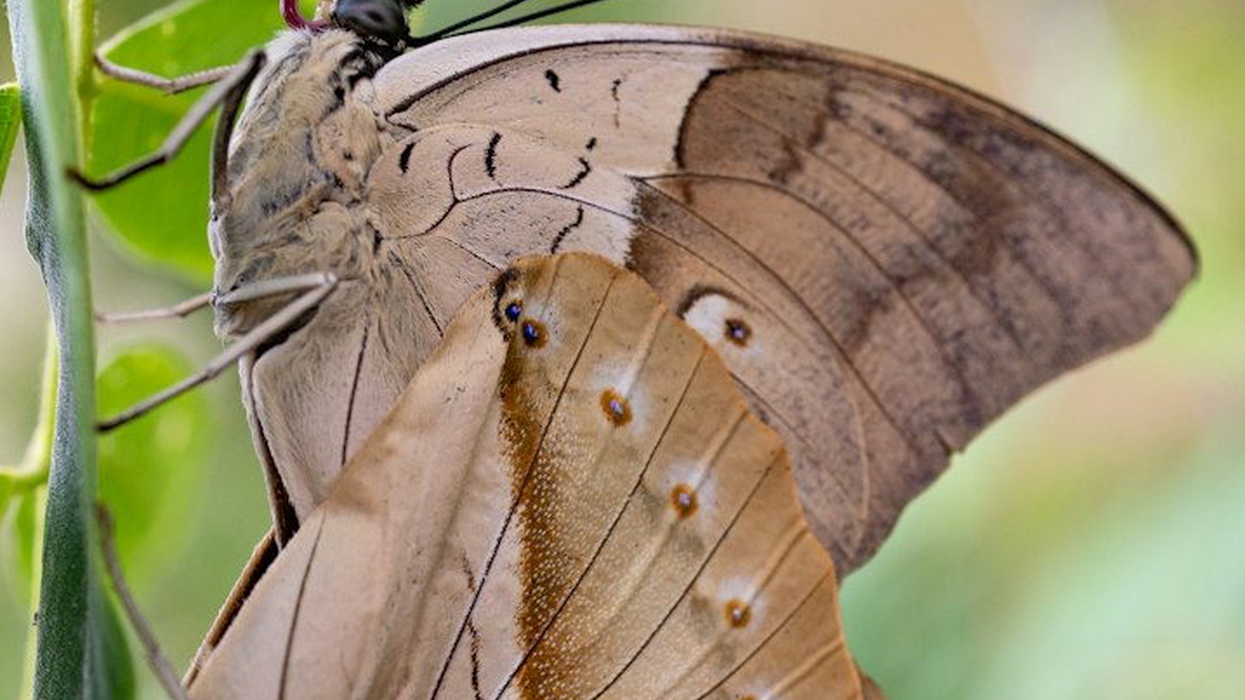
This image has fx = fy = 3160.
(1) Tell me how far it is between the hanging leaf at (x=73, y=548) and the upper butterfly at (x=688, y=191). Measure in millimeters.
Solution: About 53 millimeters.
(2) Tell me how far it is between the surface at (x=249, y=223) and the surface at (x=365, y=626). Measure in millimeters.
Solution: About 26 millimeters.
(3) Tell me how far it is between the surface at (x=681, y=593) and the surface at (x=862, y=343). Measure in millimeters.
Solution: About 24 millimeters.
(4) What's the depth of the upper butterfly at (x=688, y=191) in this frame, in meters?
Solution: The depth is 0.195 meters.
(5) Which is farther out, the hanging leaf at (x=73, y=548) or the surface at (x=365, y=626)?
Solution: The surface at (x=365, y=626).
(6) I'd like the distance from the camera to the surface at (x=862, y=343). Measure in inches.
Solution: I'd estimate 7.8 inches.
